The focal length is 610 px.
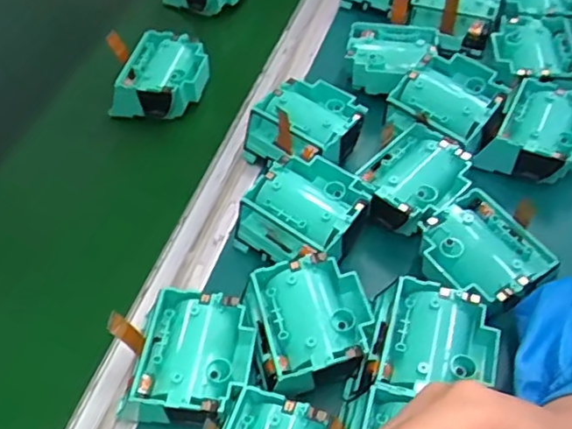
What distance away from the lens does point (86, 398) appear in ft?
1.273

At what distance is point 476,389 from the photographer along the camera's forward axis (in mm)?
216

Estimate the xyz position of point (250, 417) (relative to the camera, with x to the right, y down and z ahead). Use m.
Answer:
(-0.020, 0.110, 0.334)

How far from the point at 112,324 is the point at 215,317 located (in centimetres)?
6.1

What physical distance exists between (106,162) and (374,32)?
0.336 meters

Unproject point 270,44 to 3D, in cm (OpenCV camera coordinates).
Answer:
(-1.7, -18.2, 65.8)

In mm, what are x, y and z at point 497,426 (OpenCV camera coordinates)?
(71, 71, 207)

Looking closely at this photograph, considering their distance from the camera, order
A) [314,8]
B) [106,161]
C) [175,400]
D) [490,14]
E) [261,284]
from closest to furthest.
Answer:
[175,400] → [261,284] → [490,14] → [314,8] → [106,161]

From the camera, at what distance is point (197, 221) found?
0.465 metres

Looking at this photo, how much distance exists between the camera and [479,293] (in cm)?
37.6

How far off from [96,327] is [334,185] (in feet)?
1.588

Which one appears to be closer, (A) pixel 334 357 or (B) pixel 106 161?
(A) pixel 334 357

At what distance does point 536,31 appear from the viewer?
20.53 inches

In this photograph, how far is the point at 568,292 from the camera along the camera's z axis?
0.342 m

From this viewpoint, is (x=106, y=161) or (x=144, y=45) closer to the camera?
(x=144, y=45)

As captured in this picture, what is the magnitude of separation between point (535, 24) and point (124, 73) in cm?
35.2

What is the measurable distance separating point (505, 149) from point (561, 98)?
6.7cm

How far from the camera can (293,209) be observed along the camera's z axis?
0.419 m

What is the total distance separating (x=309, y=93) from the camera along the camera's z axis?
496mm

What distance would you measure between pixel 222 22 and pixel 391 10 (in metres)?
0.175

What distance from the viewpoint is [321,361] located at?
349 mm

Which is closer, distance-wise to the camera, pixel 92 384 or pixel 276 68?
pixel 92 384

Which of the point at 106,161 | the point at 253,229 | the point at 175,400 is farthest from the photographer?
the point at 106,161
